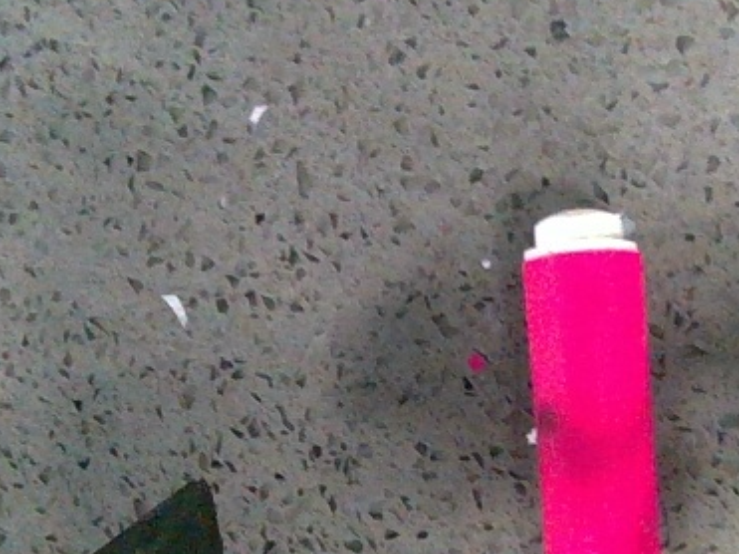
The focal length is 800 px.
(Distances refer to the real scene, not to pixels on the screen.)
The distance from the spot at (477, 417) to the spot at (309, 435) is 0.027 m.
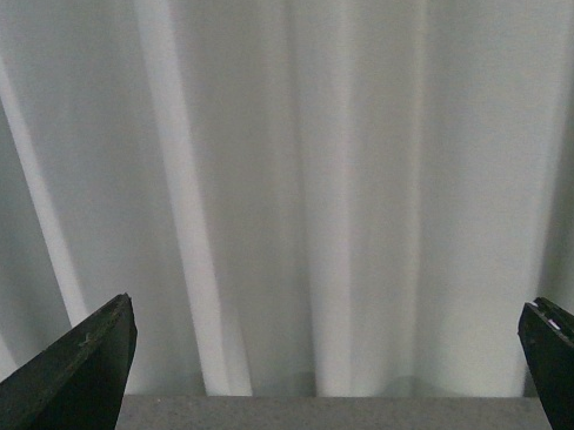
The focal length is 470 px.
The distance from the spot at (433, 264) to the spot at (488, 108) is 0.179 m.
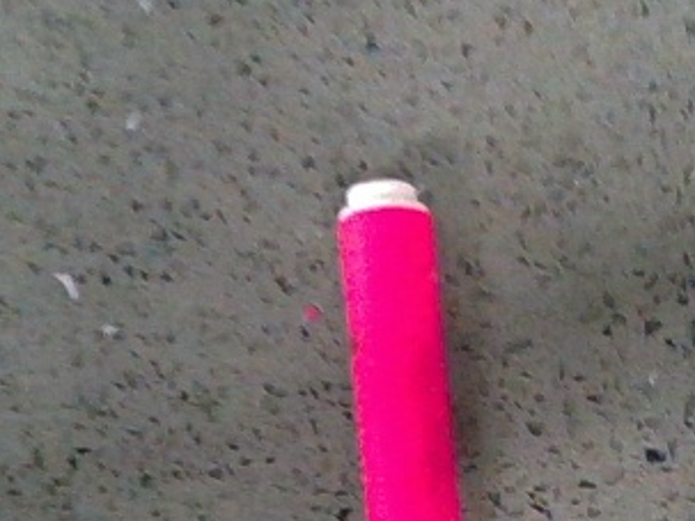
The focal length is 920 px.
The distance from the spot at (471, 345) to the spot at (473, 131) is 0.037 m.
